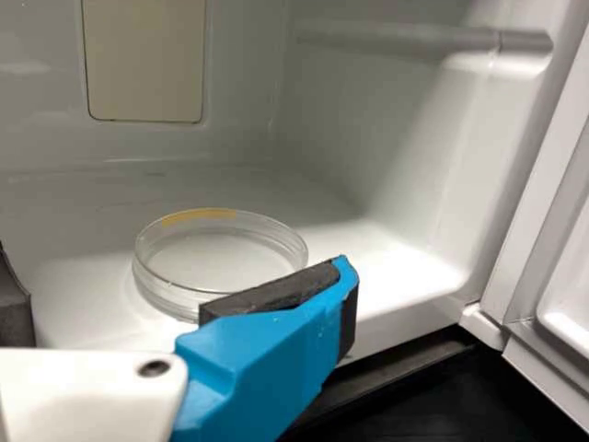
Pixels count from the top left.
the spot at (431, 221) depth estimate (cm) = 27.9
the incubator near (405, 262) camera distance (cm) = 27.8
camera-nearest of the spot at (151, 274) and the spot at (223, 150) = spot at (151, 274)
